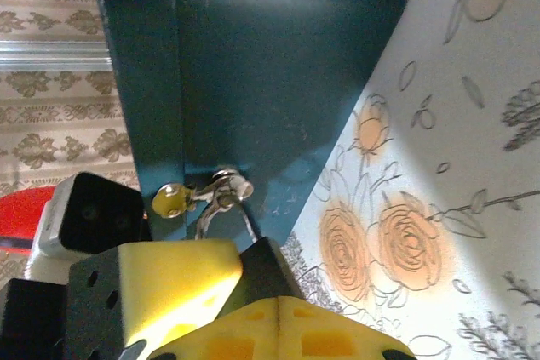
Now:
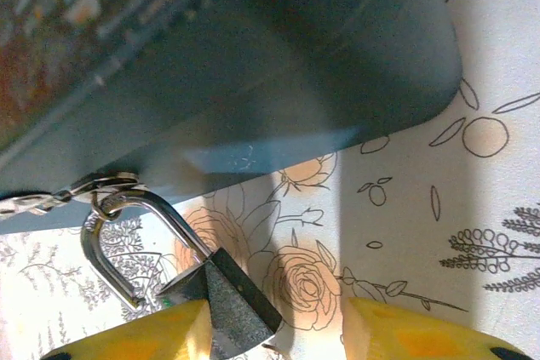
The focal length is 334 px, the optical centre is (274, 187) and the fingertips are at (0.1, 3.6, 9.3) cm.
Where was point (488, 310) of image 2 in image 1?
out of view
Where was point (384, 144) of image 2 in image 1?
[414, 70]
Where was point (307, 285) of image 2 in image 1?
[409, 240]
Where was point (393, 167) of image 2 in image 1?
[428, 84]
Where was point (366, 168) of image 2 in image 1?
[409, 100]
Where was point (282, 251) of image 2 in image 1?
[383, 217]
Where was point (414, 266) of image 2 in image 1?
[484, 168]
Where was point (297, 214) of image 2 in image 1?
[381, 176]
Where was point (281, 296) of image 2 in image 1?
[396, 262]
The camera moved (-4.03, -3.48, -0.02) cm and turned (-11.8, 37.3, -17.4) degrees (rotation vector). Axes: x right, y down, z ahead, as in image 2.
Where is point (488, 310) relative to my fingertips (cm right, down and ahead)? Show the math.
In image 1: out of view, so can't triangulate
Depth by eye: about 7.5 cm
Right of the camera = (x - centre x) * depth / focal length = (488 - 274) * 7.5 / 334 = 4.8 cm
Down from the camera = (y - centre y) * depth / focal length = (310 - 187) * 7.5 / 334 = 2.8 cm
Offset = (right, down, depth) - fingertips = (4.8, 2.8, 7.5) - (0.1, 3.6, 9.3) = (4.7, -0.8, -1.8) cm
Between the fingers? maybe
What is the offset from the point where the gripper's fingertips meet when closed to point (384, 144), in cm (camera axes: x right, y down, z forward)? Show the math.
In image 1: (414, 70)
Lens distortion: small
With the camera's turn undone = (414, 70) rotated by (11.8, -37.3, 17.4) degrees = (232, 14)
Shift in x = 232 - 384 = -152 px
Pixels from centre = 232 - 274 = -42 px
Depth = (focal length * move right - pixels from centre * move ahead) / shift = (334 * (-4.03) - (-42) * (-0.02)) / (-152) = (-1346.02 - 0.84) / (-152) = -1346.86 / (-152) = 8.9 cm
Right of the camera = (x - centre x) * depth / focal length = (384 - 274) * 8.9 / 334 = 2.9 cm
Down from the camera = (y - centre y) * depth / focal length = (144 - 187) * 8.9 / 334 = -1.1 cm
Offset = (right, down, depth) - fingertips = (2.9, -1.1, 8.9) - (0.1, 3.6, 9.3) = (2.8, -4.7, -0.4) cm
Between the fingers? no
